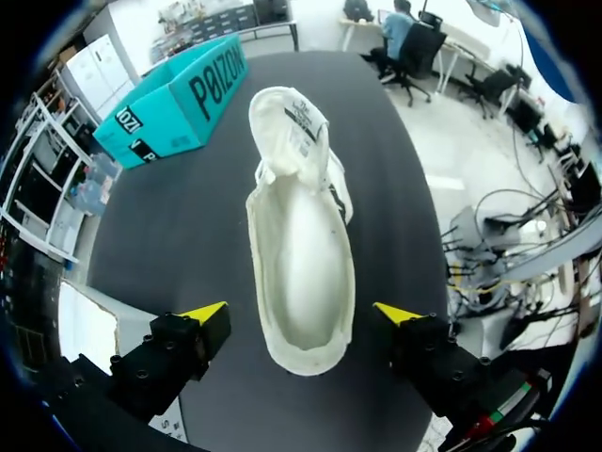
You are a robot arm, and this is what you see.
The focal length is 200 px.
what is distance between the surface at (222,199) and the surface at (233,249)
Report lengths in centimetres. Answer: 8 centimetres.
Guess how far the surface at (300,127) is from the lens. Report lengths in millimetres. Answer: 126 millimetres.
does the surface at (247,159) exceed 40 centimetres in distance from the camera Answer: No.
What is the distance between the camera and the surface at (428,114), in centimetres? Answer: 144 centimetres.
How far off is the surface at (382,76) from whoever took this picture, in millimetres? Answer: 1610 millimetres.
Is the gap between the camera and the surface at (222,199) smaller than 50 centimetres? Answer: Yes.
